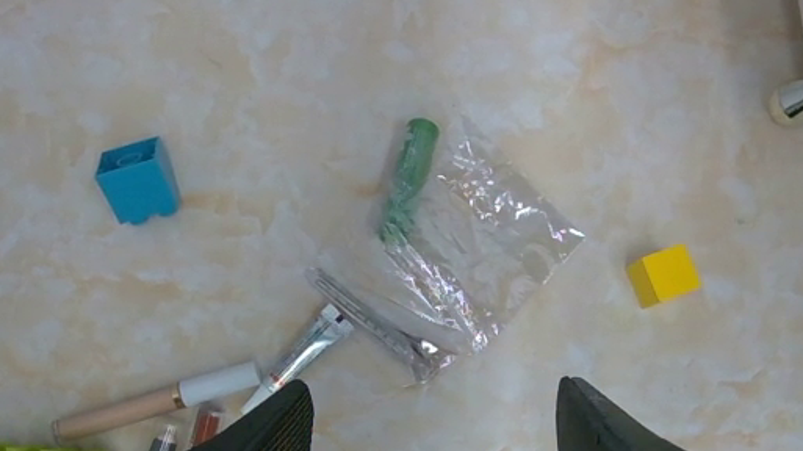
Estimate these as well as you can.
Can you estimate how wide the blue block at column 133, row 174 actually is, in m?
0.035 metres
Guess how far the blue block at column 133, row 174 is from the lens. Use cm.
33.8 centimetres
